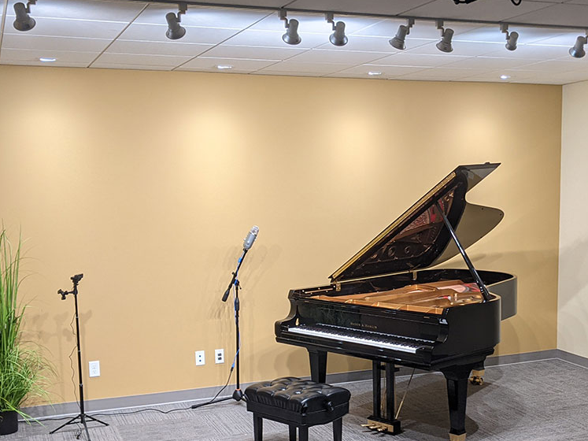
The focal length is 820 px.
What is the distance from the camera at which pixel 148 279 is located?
274 inches

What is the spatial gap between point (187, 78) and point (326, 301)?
88.5 inches

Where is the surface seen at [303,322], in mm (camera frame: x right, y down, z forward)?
(75, 788, 6319)

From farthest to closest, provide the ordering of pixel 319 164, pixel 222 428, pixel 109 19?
1. pixel 319 164
2. pixel 222 428
3. pixel 109 19

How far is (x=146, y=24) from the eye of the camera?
4850 millimetres

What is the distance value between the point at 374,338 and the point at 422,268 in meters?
1.02

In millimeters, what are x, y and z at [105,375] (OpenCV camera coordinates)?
(-1542, 1280, 6864)

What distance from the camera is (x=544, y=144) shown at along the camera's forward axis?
8122 millimetres

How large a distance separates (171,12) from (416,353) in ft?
8.49

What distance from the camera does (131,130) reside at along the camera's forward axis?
6903 mm

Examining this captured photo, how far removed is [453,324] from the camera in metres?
5.36

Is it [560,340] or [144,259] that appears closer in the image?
[144,259]

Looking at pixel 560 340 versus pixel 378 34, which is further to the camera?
pixel 560 340

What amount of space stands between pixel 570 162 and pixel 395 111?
6.26 ft

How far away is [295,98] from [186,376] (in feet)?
8.49

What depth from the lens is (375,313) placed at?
229 inches

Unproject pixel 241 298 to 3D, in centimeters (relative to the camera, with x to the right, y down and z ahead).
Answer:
(-45, 69, 721)

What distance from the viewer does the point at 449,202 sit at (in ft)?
19.4

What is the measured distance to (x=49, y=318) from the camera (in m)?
6.72

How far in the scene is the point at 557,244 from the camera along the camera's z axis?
8.23 m

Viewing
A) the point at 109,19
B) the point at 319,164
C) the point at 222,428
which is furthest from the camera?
the point at 319,164

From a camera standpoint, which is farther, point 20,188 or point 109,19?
point 20,188

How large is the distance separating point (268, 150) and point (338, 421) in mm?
2758
